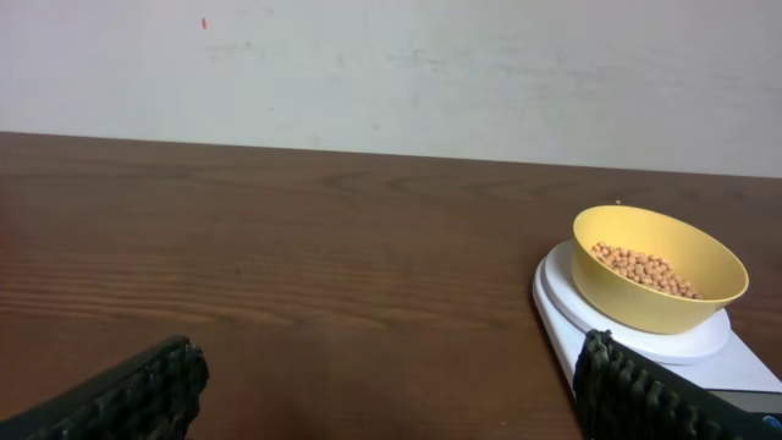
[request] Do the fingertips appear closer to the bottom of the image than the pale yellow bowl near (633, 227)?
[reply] Yes.
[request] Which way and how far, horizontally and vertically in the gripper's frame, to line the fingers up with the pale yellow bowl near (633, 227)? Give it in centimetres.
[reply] Right: 21.3 cm, down: 8.7 cm.
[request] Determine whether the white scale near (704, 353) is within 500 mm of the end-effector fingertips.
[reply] Yes.
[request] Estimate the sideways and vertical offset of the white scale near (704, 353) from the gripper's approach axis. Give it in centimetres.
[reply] Right: 21.7 cm, down: 13.2 cm.
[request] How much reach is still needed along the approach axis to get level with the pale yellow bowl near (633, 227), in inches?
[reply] About 9.5 in.
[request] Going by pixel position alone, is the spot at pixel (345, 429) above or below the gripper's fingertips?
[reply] Below.
